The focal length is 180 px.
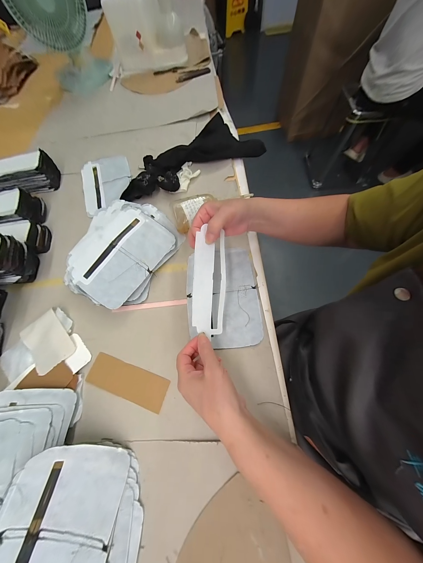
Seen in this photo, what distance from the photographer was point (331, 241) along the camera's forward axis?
365mm

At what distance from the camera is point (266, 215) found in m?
0.320

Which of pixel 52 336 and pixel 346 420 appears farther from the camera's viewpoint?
pixel 52 336

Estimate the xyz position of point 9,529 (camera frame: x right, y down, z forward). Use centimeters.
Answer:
(-24.5, 30.0, 22.4)

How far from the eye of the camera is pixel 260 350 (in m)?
0.312

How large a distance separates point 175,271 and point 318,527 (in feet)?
1.213

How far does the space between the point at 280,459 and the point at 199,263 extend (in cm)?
25.2

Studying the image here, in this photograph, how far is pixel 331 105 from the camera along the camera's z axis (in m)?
1.416

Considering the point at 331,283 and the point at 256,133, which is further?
the point at 256,133

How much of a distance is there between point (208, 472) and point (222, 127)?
71.6cm

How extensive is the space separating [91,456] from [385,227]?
512 millimetres

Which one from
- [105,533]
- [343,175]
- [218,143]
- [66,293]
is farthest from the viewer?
[343,175]

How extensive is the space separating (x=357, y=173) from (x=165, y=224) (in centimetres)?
163.3

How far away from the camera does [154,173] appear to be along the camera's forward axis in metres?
0.438

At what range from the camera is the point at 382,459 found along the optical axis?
0.628 ft

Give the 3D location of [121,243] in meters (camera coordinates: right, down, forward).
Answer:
(-0.179, -0.076, 0.370)

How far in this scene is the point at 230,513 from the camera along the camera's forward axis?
0.246m

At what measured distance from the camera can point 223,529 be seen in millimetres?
240

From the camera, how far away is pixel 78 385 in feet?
1.054

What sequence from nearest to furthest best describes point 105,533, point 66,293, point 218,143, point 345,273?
point 105,533
point 66,293
point 218,143
point 345,273

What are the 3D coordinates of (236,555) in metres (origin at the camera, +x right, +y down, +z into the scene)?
(0.031, 0.340, 0.229)

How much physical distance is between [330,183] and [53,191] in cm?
170.2

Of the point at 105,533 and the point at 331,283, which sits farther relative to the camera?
the point at 331,283
